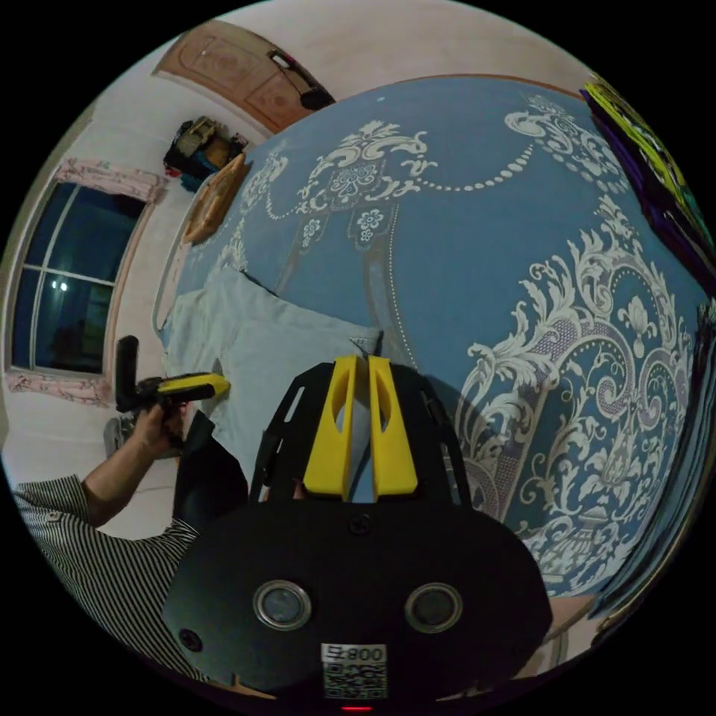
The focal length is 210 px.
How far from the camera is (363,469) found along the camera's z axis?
0.234 meters

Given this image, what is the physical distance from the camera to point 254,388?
31.9cm

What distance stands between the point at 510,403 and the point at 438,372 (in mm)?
80

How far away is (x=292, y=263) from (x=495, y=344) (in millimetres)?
343

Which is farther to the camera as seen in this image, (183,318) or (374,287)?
(183,318)

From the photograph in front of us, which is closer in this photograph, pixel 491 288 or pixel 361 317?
pixel 491 288

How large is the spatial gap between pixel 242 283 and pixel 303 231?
0.165 m

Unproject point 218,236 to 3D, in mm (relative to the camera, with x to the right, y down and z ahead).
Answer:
(-526, -486, 588)

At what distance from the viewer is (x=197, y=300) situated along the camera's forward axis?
0.512m

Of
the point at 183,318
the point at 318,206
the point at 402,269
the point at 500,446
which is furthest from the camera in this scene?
the point at 183,318

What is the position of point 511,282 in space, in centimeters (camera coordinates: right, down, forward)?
(15.9, -8.9, 17.6)

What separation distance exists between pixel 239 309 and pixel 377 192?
1.102 ft

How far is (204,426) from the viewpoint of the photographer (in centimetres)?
44.5

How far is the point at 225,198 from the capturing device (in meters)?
0.566

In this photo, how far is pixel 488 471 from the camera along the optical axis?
0.172m

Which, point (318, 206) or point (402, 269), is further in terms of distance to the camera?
point (318, 206)

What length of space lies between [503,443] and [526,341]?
10.3 centimetres

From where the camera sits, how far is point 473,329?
0.194 m

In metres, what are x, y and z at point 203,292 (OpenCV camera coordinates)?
(-0.476, -0.226, 0.510)

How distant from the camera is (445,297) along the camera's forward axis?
211 millimetres

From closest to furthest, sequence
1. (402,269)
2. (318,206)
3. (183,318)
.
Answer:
(402,269) < (318,206) < (183,318)

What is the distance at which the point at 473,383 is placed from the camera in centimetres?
19.0

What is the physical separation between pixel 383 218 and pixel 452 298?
16.1 centimetres
